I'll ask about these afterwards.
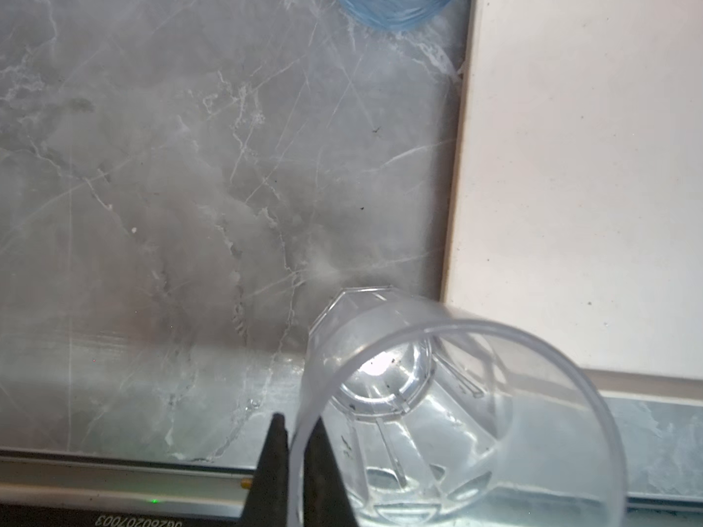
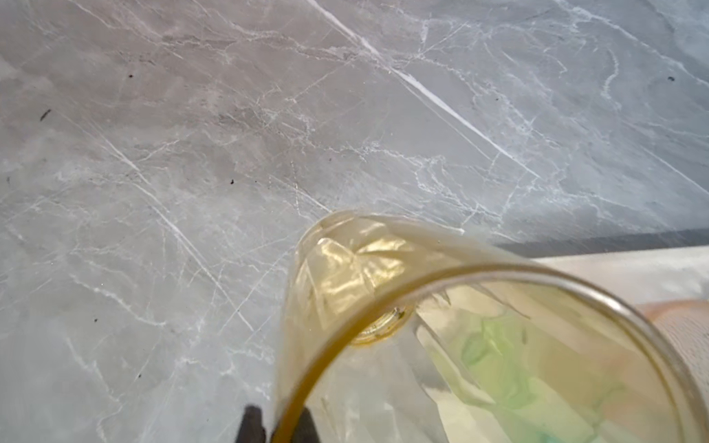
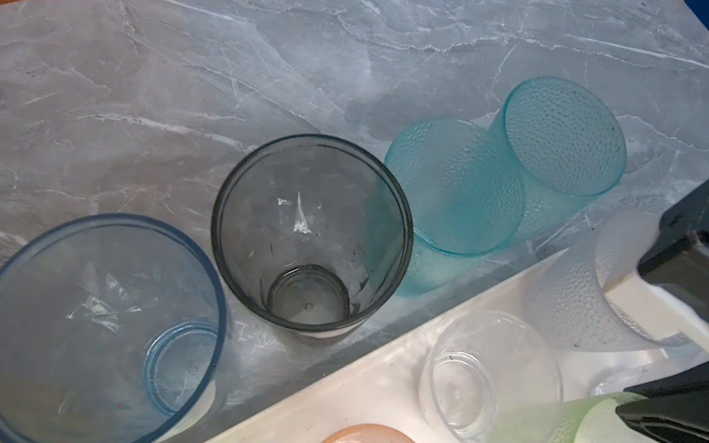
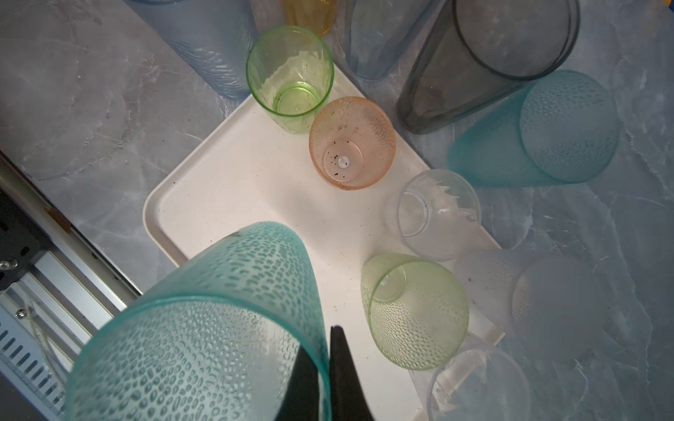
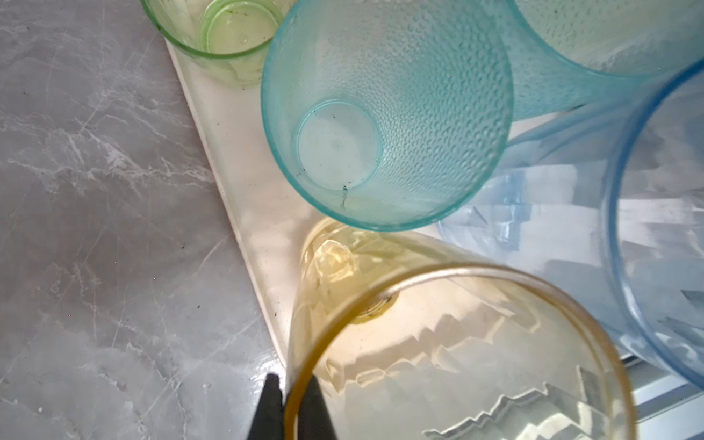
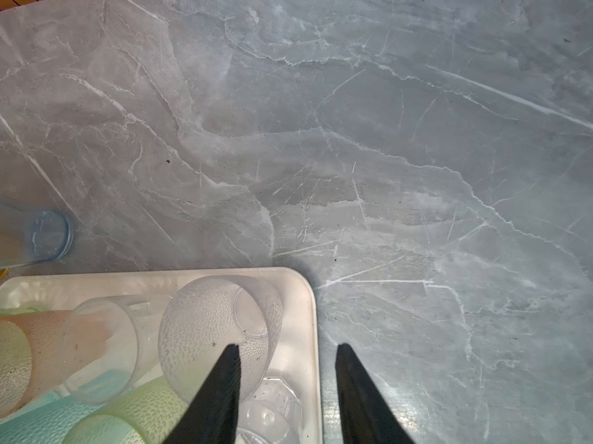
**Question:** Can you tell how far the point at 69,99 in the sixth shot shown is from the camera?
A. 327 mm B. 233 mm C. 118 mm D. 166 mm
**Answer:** A. 327 mm

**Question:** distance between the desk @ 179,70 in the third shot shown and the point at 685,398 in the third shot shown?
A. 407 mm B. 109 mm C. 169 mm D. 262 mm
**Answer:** A. 407 mm

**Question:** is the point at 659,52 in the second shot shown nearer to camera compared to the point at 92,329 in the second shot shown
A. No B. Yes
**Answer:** A. No

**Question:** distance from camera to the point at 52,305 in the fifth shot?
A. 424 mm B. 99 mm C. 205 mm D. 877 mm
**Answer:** C. 205 mm

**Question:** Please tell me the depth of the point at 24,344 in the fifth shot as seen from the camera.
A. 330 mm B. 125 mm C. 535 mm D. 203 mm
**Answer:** D. 203 mm

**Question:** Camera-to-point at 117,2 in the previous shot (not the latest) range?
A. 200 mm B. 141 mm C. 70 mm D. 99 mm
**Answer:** A. 200 mm

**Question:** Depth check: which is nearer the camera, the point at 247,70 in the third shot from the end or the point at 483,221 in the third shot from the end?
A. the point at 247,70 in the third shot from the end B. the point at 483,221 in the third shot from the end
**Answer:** A. the point at 247,70 in the third shot from the end

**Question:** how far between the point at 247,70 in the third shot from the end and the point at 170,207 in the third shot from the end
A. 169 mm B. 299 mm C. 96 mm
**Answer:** A. 169 mm

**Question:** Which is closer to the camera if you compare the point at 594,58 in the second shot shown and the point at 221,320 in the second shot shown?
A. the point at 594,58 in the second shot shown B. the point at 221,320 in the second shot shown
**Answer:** B. the point at 221,320 in the second shot shown

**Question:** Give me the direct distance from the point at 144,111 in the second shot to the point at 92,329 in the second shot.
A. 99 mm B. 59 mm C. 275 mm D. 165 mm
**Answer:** D. 165 mm

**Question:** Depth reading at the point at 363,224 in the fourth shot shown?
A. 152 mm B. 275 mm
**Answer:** B. 275 mm

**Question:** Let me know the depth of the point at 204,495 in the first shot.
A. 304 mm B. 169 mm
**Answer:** B. 169 mm

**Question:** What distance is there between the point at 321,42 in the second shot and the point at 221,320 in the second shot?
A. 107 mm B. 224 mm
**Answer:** B. 224 mm

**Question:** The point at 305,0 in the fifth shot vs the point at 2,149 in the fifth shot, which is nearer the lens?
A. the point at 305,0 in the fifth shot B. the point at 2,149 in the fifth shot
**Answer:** A. the point at 305,0 in the fifth shot

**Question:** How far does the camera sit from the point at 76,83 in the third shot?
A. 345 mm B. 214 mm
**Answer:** A. 345 mm

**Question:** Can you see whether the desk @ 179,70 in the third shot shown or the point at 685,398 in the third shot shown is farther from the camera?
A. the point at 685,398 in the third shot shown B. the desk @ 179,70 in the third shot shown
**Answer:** B. the desk @ 179,70 in the third shot shown

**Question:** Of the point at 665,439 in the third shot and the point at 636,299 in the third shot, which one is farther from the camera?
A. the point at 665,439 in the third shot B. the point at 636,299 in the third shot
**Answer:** A. the point at 665,439 in the third shot

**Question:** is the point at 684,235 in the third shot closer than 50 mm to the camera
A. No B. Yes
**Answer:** A. No

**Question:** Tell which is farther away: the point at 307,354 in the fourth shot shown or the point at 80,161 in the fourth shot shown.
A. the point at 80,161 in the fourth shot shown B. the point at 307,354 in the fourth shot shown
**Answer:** A. the point at 80,161 in the fourth shot shown

